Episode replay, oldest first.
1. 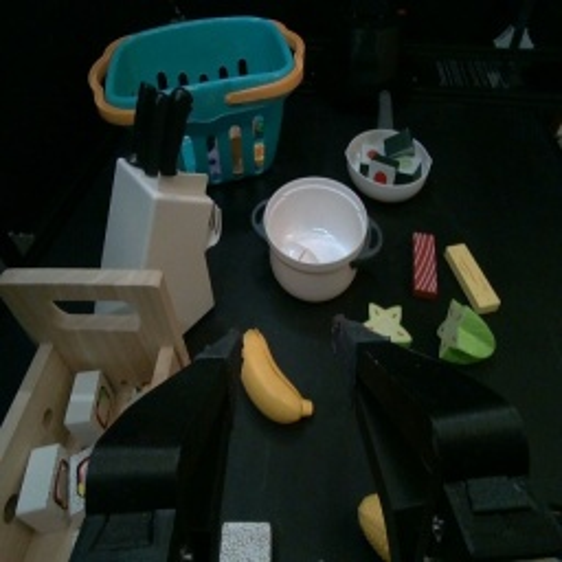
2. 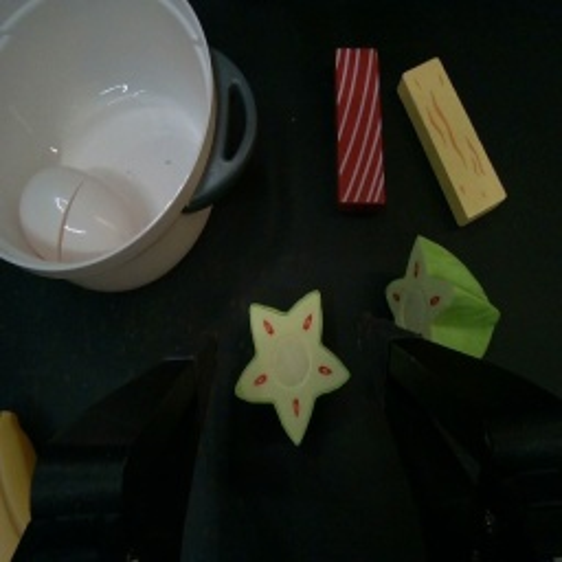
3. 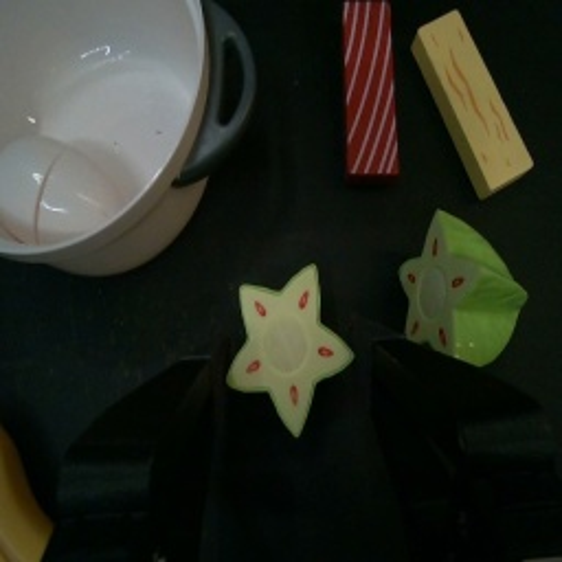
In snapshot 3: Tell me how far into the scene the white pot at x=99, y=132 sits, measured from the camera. roughly 0.178 m
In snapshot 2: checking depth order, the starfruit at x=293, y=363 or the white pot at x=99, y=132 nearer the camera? the starfruit
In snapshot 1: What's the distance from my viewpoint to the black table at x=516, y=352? roughly 0.354 m
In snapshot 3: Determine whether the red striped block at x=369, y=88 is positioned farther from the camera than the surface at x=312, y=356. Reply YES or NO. YES
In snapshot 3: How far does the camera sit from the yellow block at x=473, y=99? roughly 0.179 m
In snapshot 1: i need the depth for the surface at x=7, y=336 roughly 0.387 m
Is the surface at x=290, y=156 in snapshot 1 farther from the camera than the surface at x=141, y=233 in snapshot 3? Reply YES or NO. YES
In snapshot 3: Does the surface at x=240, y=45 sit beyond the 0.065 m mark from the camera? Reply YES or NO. YES
